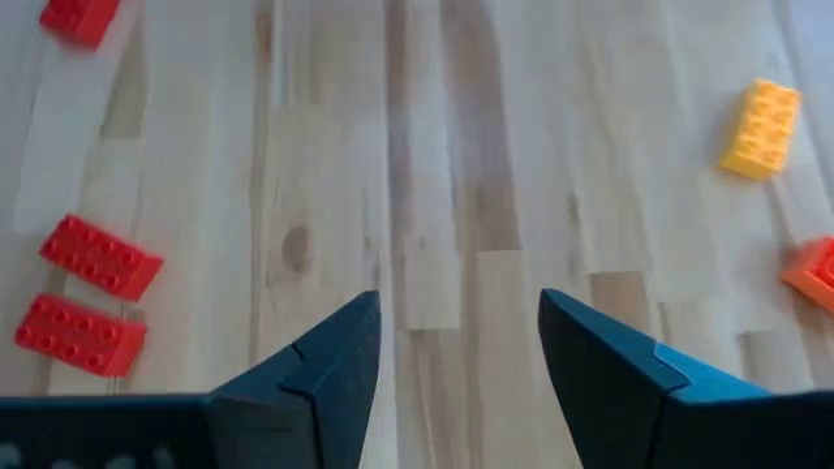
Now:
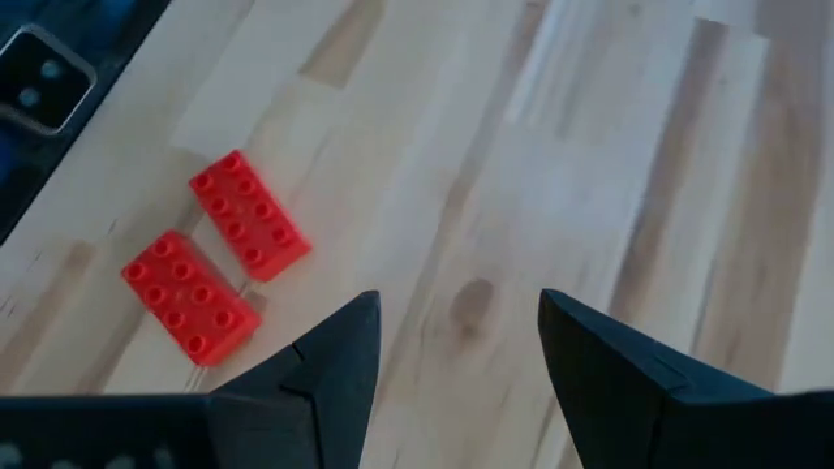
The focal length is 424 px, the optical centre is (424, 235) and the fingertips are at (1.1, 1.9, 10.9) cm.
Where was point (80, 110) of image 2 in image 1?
out of view
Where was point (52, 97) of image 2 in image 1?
out of view
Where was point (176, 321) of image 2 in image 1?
[72, 352]
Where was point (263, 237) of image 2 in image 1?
[115, 266]
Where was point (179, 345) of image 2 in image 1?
[81, 368]
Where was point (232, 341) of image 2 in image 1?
[127, 349]
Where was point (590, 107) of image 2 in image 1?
[330, 75]
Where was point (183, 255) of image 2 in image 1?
[57, 306]
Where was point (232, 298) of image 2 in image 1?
[111, 319]
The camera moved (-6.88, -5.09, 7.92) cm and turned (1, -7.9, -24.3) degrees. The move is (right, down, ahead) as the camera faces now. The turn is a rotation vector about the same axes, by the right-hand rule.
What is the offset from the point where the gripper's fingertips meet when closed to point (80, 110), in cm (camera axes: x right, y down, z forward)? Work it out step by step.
Same point in image 1: out of view, so can't triangulate
Estimated depth ≈ 23.8 cm
Right of the camera ≈ -19.6 cm
Down from the camera ≈ -7.2 cm
Offset = (right, down, depth) - fingertips = (-19.6, -7.2, 23.8) - (1.1, 1.9, 10.9) = (-20.7, -9.1, 12.9) cm
If I closed now, would that point be between the fingertips? no
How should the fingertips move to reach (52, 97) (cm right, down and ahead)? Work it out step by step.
Same point in image 1: out of view, so can't triangulate
Estimated depth ≈ 22.2 cm
Right of the camera ≈ -19.8 cm
Down from the camera ≈ -7.4 cm
Offset = (right, down, depth) - fingertips = (-19.8, -7.4, 22.2) - (1.1, 1.9, 10.9) = (-20.9, -9.3, 11.3) cm
If I closed now, would that point be between the fingertips? no
